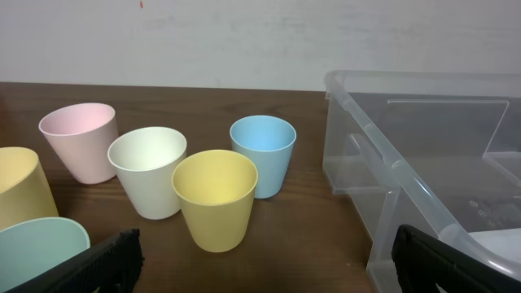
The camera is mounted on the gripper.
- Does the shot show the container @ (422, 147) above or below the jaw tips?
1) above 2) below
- 1
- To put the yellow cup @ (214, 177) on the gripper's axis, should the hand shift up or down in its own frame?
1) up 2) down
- 2
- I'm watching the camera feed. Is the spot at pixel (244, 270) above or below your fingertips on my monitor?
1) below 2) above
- 1
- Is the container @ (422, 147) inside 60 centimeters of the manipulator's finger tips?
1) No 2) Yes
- 2
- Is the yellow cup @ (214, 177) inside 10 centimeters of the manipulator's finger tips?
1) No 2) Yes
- 1
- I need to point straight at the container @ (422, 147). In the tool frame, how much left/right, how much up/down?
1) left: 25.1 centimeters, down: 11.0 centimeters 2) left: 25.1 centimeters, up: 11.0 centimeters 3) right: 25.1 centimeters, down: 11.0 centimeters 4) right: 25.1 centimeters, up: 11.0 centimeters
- 3
